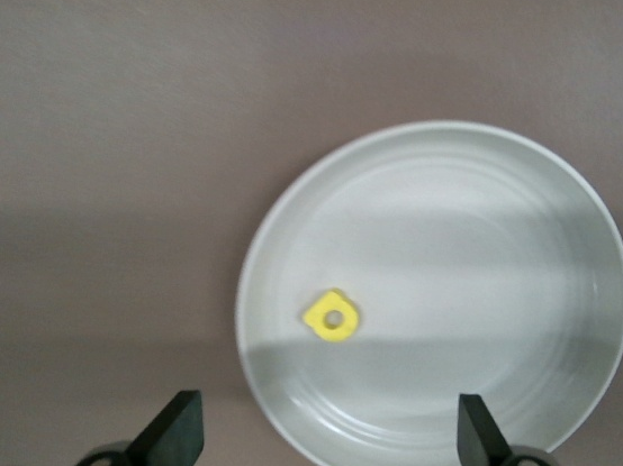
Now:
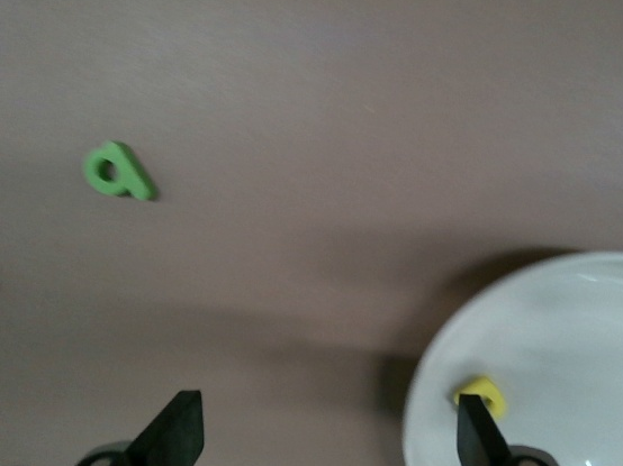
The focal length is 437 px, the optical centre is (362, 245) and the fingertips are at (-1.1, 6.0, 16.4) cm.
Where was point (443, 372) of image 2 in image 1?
[287, 292]
